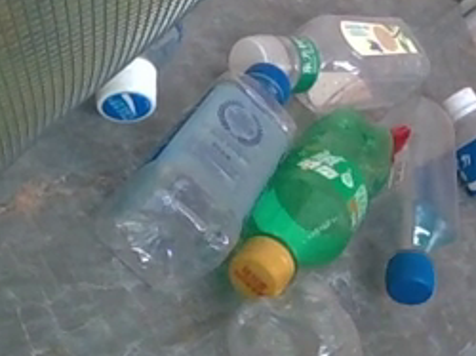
Sweeping your eyes across this photo in one direction, from which side, left or right, should you start so that the blue cap near <408, 273> is seen before the bottle near <294, 343>? right
In the horizontal range covered by the bottle near <294, 343> and the blue cap near <408, 273>, is the blue cap near <408, 273> at the left or right end? right
